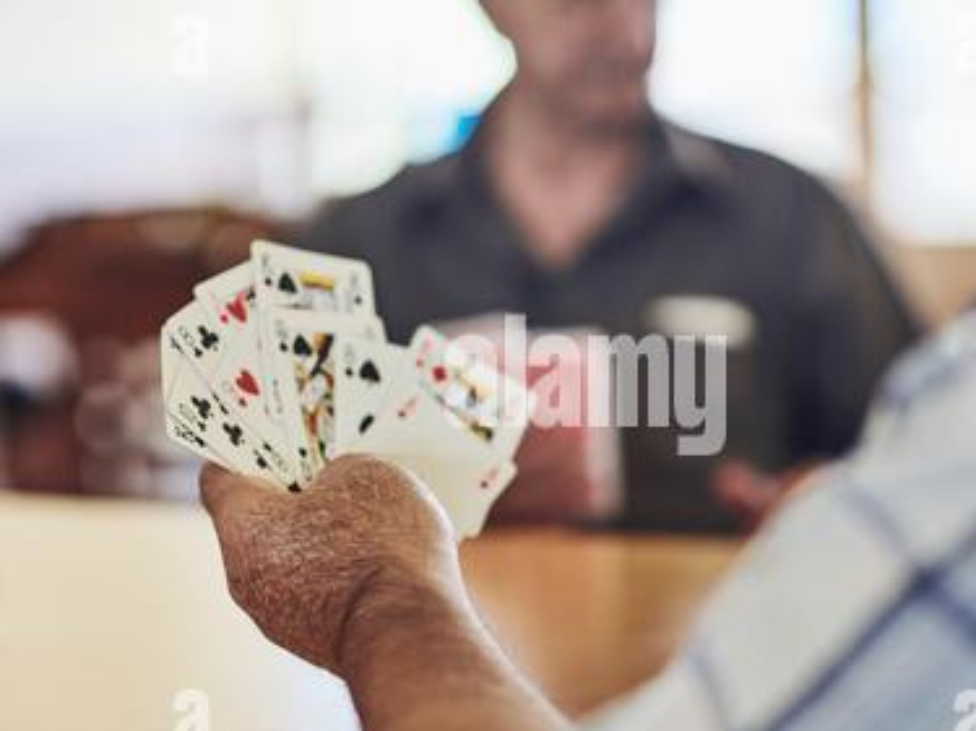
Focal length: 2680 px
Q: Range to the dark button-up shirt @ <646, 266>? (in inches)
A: 100.0 in
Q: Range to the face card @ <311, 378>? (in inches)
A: 47.6 in
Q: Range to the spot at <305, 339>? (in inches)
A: 47.8 in
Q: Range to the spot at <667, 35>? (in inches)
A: 94.7 in
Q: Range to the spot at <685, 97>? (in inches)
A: 100.7 in
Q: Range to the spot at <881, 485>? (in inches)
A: 37.5 in
